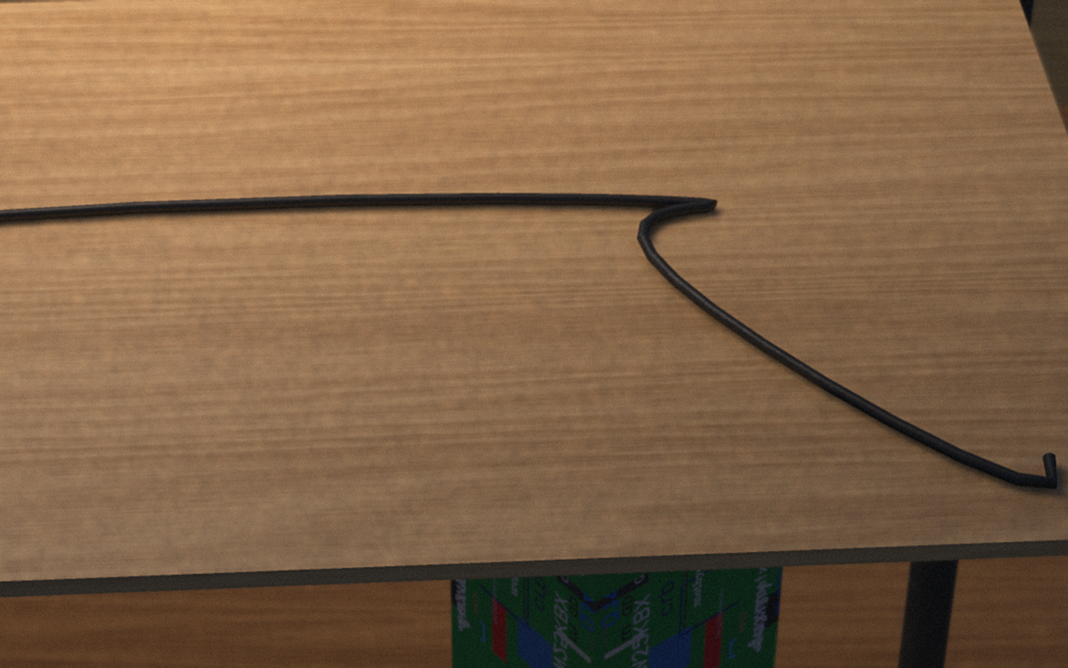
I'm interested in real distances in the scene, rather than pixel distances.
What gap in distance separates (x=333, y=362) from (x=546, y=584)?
15.7 centimetres

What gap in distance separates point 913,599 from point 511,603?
19.9cm

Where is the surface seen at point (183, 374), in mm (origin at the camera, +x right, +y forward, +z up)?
(-86, 700, -10)

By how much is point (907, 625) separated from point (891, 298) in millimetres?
309

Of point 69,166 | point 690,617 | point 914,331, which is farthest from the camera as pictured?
point 690,617

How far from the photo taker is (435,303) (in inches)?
28.45

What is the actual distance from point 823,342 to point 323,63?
18.0 centimetres

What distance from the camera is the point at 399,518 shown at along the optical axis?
0.661 metres

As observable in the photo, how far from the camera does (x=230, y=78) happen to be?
0.801 metres

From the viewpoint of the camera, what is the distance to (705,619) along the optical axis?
0.859 meters

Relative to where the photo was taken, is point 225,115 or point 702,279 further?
point 225,115

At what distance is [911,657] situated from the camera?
1016 millimetres

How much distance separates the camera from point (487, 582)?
0.867 metres

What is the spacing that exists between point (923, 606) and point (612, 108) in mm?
285

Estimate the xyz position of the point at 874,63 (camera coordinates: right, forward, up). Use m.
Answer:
(0.096, 0.808, 0.076)

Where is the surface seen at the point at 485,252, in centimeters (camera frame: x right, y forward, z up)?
(-1.3, 73.9, 2.1)

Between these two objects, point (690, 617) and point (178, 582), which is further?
point (690, 617)

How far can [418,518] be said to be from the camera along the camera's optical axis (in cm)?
66.0

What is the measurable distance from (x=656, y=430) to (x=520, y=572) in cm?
5.6

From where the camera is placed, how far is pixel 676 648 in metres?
0.857

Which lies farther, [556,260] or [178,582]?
[556,260]

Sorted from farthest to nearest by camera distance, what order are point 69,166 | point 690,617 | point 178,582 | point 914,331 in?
point 690,617 > point 69,166 > point 914,331 > point 178,582

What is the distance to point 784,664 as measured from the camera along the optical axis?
1045 mm
